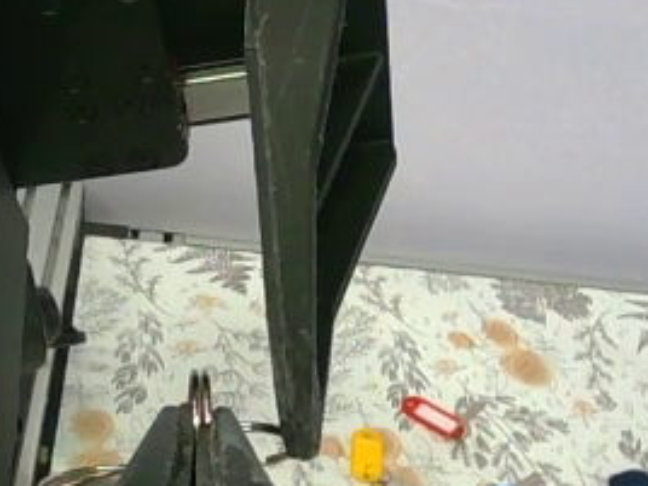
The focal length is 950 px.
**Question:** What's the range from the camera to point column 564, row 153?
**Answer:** About 87.3 cm.

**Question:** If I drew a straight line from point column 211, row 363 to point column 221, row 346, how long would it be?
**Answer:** It comes to 2.1 cm.

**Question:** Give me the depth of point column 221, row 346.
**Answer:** Somewhere near 71.3 cm.

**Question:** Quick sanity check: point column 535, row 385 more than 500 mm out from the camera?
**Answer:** yes

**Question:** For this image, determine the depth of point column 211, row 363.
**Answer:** 69.6 cm.

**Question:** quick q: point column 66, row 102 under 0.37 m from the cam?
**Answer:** yes

